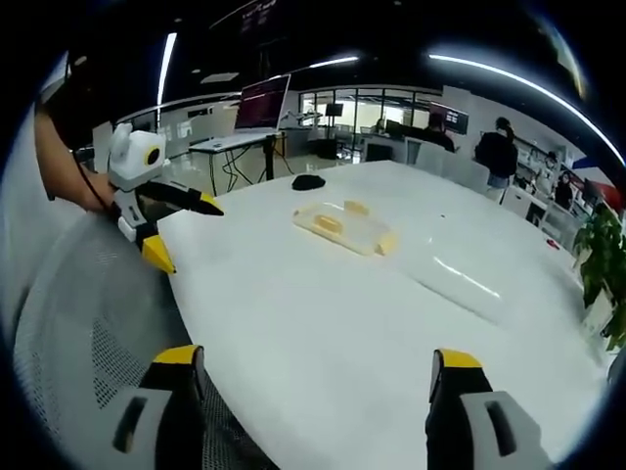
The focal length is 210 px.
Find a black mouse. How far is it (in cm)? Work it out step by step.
Location: (303, 181)
Edge pixels: (292, 182), (325, 182)
Span in pixels = 325 − 292 = 33 px
Real span ≈ 9.7 cm
Depth = focal length × real span ÷ span in pixels = 210 × 9.7 ÷ 33 = 61.7 cm
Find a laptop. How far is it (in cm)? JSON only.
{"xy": [261, 103], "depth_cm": 65.3}
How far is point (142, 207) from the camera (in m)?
0.209
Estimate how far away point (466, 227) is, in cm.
43.2
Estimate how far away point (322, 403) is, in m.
0.146
